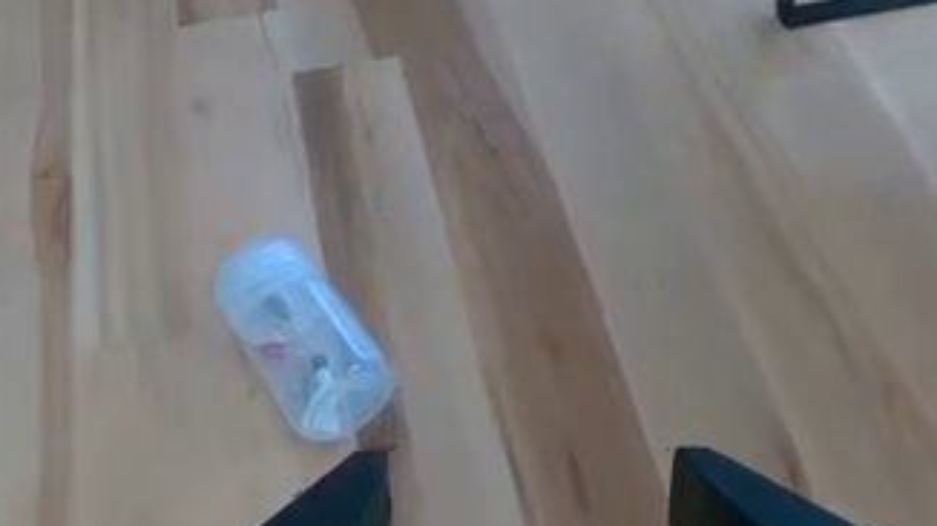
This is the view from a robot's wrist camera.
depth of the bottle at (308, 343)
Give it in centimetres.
29.3

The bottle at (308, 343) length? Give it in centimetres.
6.6

